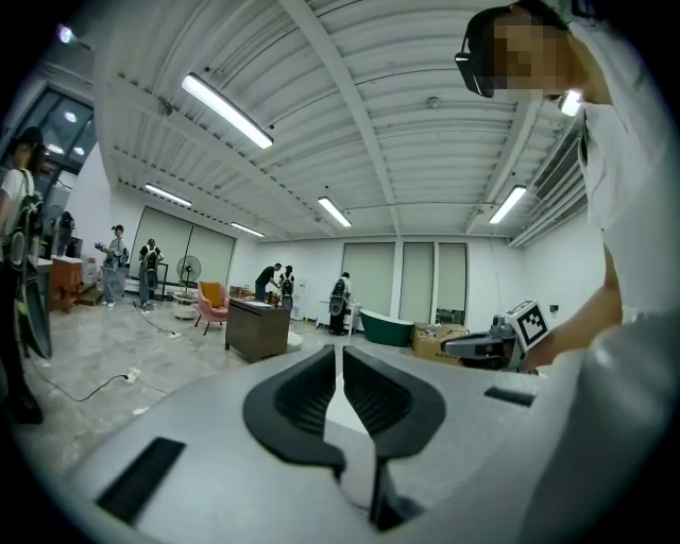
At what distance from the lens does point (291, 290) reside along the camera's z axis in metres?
4.432

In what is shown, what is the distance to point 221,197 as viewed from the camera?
3.298 meters

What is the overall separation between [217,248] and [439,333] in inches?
277.49

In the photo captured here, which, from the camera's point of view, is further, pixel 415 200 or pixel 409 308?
pixel 409 308

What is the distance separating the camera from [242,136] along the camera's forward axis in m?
1.640

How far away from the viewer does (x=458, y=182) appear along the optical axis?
6.910 ft

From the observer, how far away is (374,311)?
14.300 ft

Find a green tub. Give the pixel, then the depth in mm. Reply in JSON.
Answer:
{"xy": [385, 328], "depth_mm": 3395}

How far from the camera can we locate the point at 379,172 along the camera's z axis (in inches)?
81.44

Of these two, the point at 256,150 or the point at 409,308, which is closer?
the point at 256,150

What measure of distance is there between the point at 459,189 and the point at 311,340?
13.308 feet

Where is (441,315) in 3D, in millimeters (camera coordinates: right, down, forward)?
(2631, 1176, 3640)

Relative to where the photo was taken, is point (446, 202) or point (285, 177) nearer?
point (446, 202)

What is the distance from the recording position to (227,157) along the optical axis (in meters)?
1.843

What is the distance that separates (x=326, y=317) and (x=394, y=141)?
4216 millimetres

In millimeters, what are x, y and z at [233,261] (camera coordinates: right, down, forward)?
(-3927, -279, 5333)

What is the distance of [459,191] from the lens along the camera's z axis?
2321mm

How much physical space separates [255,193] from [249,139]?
63.95 inches
